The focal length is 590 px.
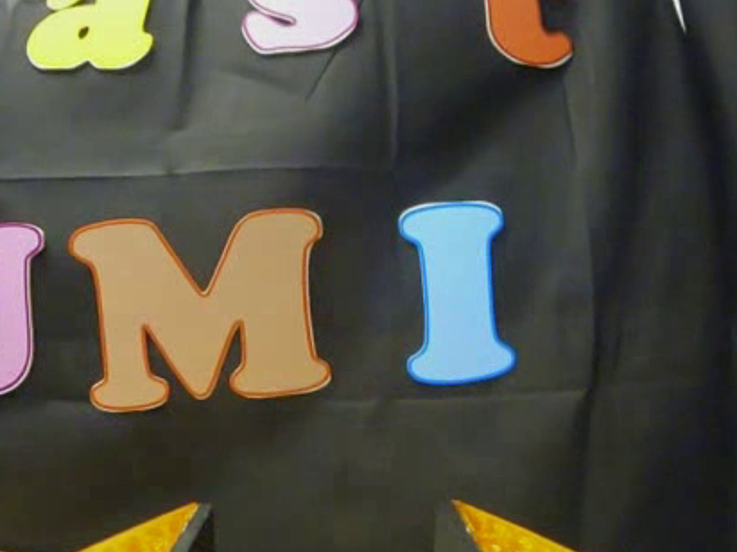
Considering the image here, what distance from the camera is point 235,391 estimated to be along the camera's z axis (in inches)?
30.72

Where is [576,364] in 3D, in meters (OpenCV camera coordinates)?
(0.302, 0.140, 0.805)

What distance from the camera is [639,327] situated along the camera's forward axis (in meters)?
0.815

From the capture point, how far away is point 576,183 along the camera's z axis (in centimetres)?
83.3

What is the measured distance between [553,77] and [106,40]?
28.81 inches

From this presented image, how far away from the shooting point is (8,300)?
76.6 cm

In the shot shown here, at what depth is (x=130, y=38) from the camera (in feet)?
2.787

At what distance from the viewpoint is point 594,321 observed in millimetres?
810

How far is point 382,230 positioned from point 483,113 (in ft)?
0.840

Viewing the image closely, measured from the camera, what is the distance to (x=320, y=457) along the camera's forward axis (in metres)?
0.780

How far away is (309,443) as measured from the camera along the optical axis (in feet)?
2.562

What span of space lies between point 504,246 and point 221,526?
613 millimetres

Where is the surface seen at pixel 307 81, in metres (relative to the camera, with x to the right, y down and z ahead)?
(-0.085, -0.332, 0.836)

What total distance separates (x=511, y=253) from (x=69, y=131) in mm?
703

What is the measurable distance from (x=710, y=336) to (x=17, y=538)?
1.163 m

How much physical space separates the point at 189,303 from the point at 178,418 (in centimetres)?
18.5

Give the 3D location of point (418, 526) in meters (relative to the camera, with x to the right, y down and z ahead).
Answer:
(0.080, 0.405, 0.779)

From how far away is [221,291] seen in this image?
2.589 ft
